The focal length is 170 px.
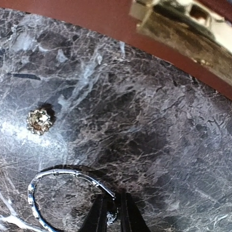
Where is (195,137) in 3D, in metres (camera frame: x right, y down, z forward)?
(0.046, 0.012, 0.088)

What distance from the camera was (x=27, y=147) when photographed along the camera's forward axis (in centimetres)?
8.5

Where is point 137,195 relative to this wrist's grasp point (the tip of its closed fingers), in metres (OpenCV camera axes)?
(0.015, -0.002, 0.001)

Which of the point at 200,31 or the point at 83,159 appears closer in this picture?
the point at 200,31

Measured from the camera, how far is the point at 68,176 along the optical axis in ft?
0.29

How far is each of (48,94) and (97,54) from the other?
0.104 ft

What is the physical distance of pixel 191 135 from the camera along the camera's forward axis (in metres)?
0.09

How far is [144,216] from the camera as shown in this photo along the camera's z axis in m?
0.10

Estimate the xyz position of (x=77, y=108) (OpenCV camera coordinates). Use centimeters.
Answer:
(-2.0, -0.4, 8.2)

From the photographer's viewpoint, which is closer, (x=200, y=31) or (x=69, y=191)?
(x=200, y=31)

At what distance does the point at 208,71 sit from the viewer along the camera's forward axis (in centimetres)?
7.8

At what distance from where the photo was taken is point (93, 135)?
0.09m

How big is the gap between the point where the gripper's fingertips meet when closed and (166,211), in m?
0.04

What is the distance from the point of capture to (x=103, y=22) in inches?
2.81

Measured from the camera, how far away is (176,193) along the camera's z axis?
0.10 m

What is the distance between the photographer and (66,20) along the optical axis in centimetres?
7.0

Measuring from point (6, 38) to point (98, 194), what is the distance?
10.6 cm

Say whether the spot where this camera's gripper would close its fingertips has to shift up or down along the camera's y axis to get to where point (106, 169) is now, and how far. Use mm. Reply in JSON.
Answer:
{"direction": "up", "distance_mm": 23}

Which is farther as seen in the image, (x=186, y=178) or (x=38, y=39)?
(x=186, y=178)

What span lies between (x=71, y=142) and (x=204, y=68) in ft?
0.27

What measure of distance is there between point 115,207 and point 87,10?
0.323 ft

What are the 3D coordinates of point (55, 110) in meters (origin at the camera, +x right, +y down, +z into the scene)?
(-0.031, -0.003, 0.081)

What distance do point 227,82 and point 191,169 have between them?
5.7 centimetres

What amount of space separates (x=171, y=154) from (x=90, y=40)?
0.244ft

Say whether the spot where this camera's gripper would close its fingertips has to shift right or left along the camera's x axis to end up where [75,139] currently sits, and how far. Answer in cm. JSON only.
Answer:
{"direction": "left", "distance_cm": 2.0}
